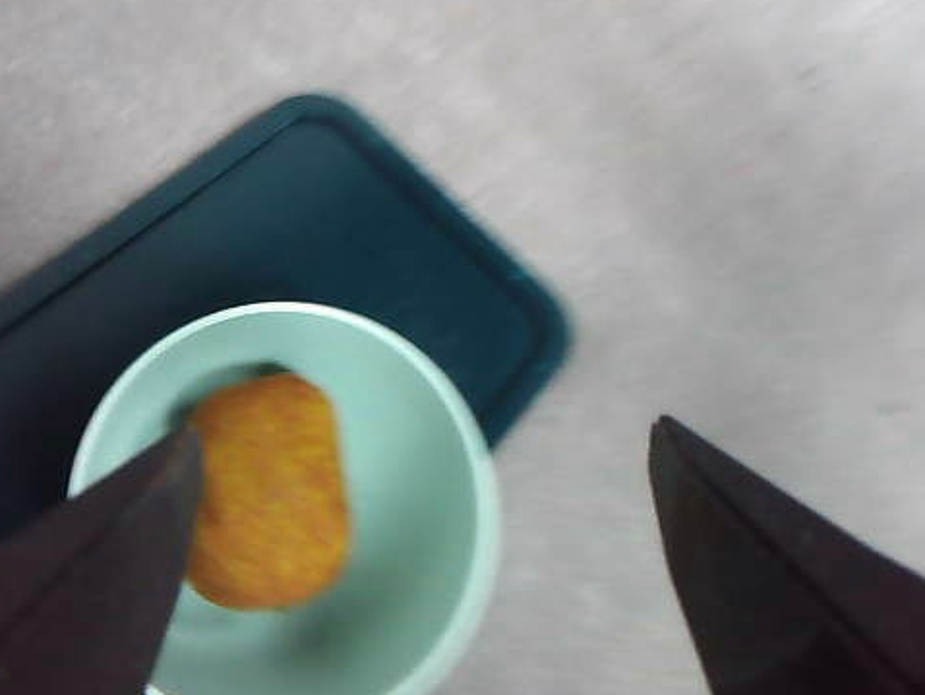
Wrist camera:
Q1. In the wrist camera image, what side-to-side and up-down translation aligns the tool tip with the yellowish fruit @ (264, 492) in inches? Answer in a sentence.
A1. Jog 2.0 in left and 3.8 in down.

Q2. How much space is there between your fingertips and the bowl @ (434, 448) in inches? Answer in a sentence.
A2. The fingertips are 7.0 in from the bowl @ (434, 448).

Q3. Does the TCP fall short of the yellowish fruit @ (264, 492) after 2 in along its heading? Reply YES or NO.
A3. YES.

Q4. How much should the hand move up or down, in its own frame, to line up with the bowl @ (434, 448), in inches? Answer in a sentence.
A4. The TCP, moving up or down in the tool frame to center on the bowl @ (434, 448), needs to go 3.9 in down.

